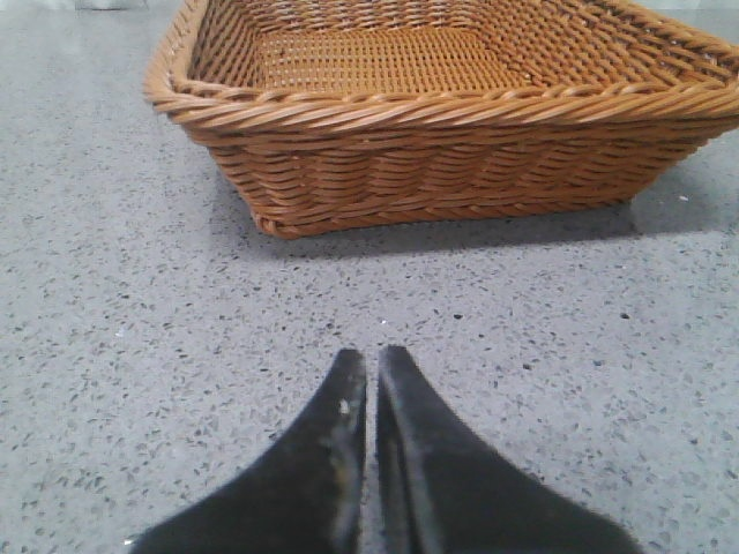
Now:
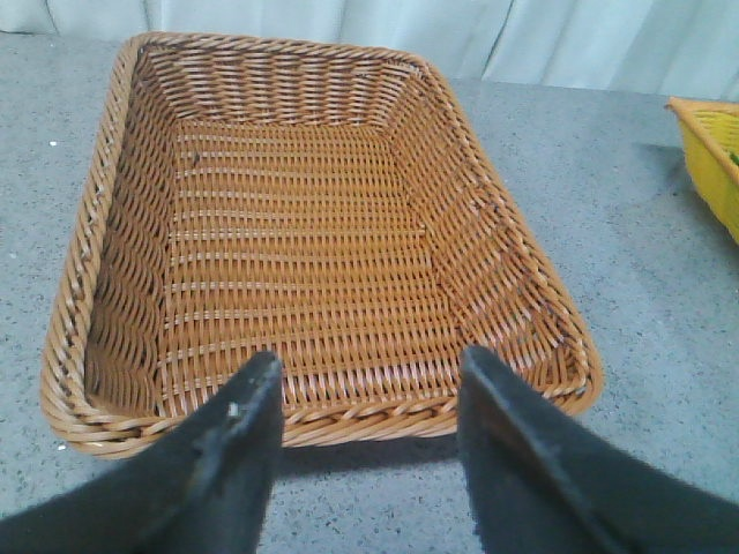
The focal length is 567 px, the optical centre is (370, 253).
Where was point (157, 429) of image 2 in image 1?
[269, 100]
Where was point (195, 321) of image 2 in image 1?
hidden
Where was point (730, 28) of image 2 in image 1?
out of view
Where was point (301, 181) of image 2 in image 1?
[390, 60]
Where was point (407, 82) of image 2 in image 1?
out of view
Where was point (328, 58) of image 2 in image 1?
out of view
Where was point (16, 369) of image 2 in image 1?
[118, 184]
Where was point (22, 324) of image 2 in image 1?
[123, 158]
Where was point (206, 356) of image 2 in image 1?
hidden
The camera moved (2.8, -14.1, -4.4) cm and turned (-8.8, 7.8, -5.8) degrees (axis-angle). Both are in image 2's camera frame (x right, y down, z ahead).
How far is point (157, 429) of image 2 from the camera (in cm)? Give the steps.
Match in image 1: (269, 100)
Lens distortion: small
Corrected for the turn = (269, 100) rotated by (8.8, -7.8, 5.8) degrees = (201, -20)
Shift in y = -20 - 429 = -449 px
Pixels from centre = -20 - 253 = -273 px
Depth = (focal length · move down - pixels from centre · move ahead) / shift = (567 · (-14.1) - (-273) · (-4.4)) / (-449) = (-7994.7 - 1201.2) / (-449) = -9195.9 / (-449) = 20.5 cm
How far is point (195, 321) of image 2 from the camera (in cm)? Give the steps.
Match in image 1: hidden, so can't triangulate
Depth by eye ≈ 30.7 cm
